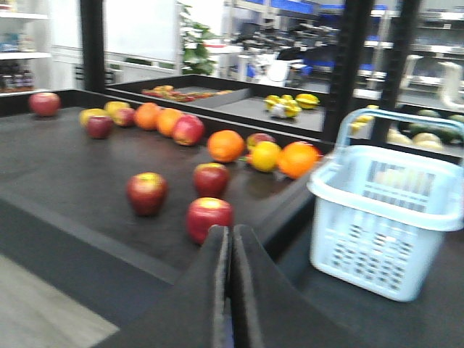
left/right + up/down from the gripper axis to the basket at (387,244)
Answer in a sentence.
To center the basket at (387,244) on the tool axis, the gripper moves 21.7 cm to the right and 20.7 cm down.
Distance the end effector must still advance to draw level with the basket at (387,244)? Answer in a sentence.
In the gripper's forward direction, the gap from the tips to the basket at (387,244) measures 31.3 cm.
